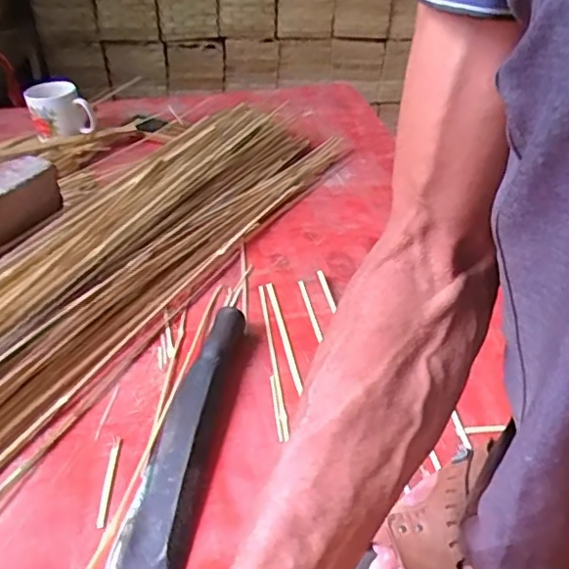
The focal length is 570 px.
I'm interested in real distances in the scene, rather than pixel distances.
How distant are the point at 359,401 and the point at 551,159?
167mm

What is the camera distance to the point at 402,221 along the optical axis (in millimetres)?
307

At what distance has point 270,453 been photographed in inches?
20.10

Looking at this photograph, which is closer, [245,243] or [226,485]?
[226,485]

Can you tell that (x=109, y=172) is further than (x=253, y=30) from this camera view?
No

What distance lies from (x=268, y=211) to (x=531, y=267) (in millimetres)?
585

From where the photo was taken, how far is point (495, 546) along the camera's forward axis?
30.0 centimetres

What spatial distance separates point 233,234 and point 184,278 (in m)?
0.103

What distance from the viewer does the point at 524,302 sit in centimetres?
22.7

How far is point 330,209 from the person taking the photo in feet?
2.635

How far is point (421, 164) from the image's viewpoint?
0.267m

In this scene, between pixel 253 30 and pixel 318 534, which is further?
pixel 253 30

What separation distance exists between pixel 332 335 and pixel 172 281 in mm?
379

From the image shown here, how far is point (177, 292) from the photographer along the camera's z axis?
650 mm

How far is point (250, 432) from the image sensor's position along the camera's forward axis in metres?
0.518

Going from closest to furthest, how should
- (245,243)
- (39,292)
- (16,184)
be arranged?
(39,292) → (16,184) → (245,243)

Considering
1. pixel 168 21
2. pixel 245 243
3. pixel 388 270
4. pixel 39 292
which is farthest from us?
pixel 168 21

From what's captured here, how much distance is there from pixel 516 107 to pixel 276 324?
476 millimetres

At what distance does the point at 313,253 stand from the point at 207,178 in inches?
7.12

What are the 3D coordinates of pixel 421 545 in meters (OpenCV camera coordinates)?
(0.096, 0.181, 0.395)

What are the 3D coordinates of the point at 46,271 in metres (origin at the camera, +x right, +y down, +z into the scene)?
(-0.251, -0.014, 0.597)

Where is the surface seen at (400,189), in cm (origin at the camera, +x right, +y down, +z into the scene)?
(6.1, -5.0, 29.7)

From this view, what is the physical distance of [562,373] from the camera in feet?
0.641
